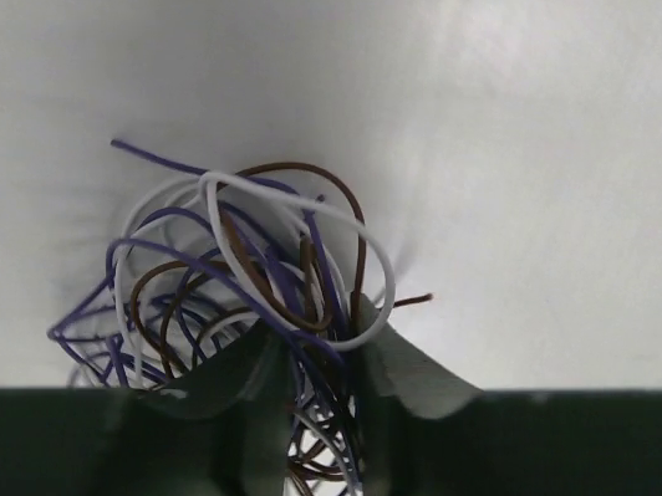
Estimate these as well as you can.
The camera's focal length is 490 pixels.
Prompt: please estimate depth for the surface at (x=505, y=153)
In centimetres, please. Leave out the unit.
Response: 12.9

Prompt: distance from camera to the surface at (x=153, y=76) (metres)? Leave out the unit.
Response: 0.112

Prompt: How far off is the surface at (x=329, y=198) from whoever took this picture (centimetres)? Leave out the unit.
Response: 13.1

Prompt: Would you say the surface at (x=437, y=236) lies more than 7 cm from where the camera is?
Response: Yes

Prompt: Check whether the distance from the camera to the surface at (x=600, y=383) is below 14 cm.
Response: No

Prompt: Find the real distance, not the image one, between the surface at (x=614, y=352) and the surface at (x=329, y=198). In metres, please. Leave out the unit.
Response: 0.124

